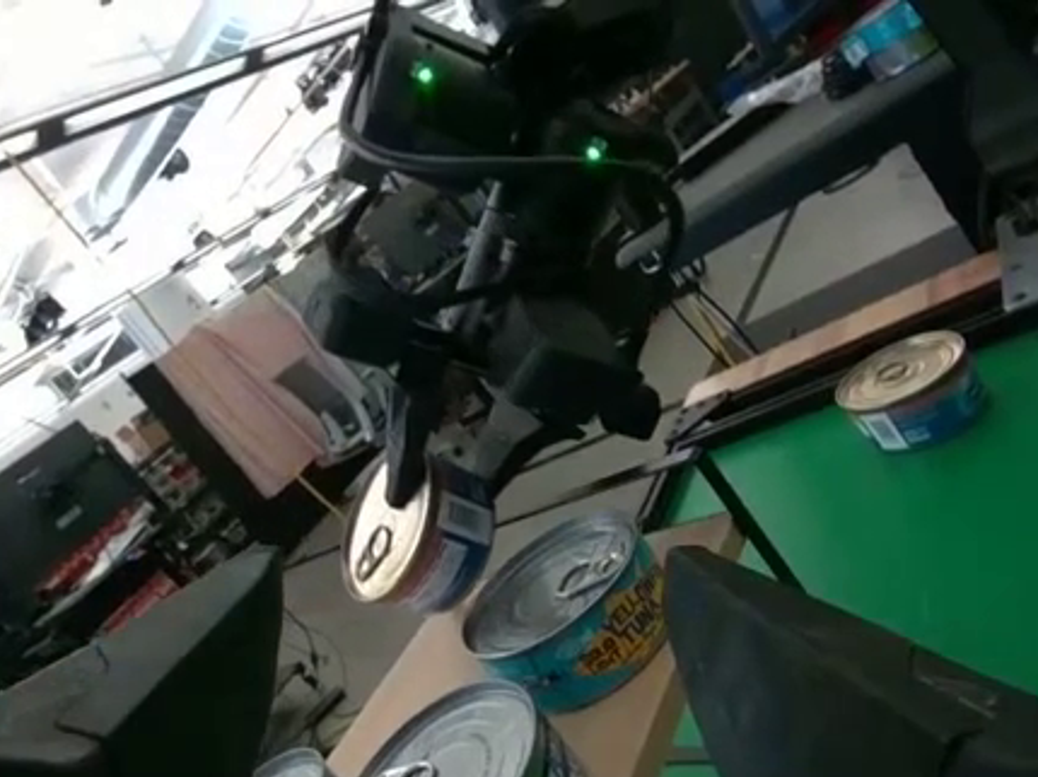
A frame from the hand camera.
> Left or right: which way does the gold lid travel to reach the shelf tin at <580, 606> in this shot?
Right
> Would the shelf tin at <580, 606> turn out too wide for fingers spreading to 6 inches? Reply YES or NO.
NO
